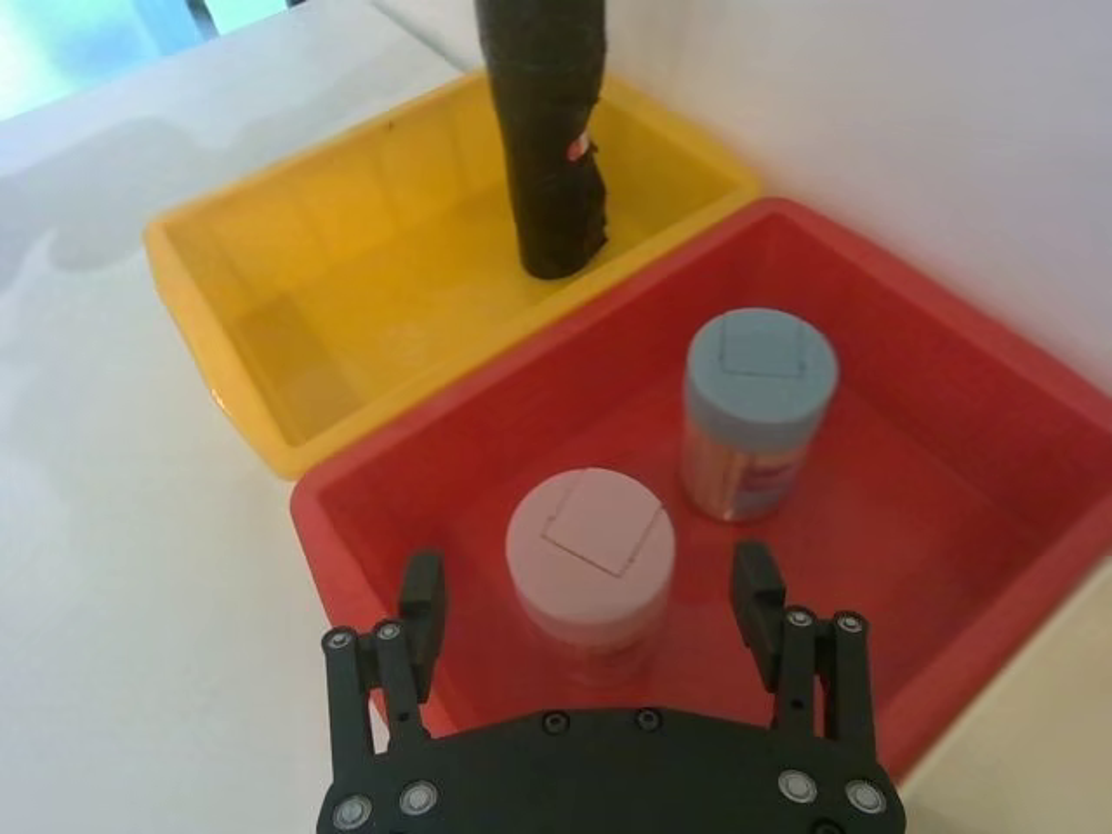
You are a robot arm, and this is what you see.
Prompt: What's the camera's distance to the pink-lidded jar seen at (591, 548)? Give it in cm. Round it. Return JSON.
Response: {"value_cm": 20}

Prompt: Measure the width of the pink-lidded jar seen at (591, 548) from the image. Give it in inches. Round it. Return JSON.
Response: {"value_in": 2}

